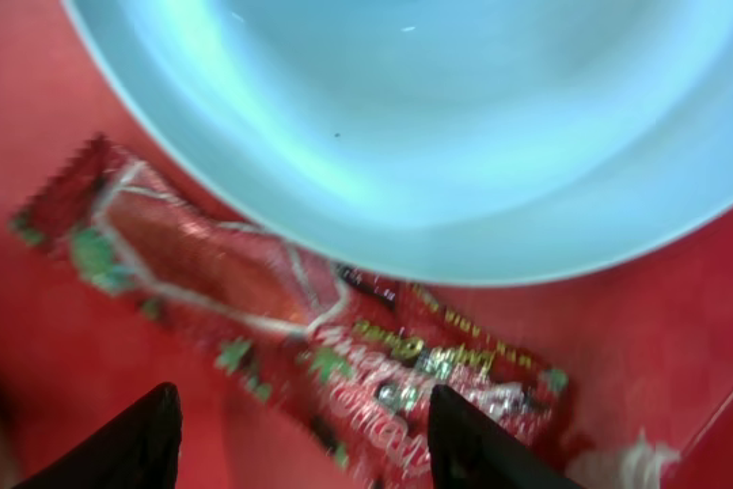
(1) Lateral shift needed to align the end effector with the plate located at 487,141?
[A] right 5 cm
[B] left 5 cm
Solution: A
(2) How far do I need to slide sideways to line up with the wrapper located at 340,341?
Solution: right 1 cm
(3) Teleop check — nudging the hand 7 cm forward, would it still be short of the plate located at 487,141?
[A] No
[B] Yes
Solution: A
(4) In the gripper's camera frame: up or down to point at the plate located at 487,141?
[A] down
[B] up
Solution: B
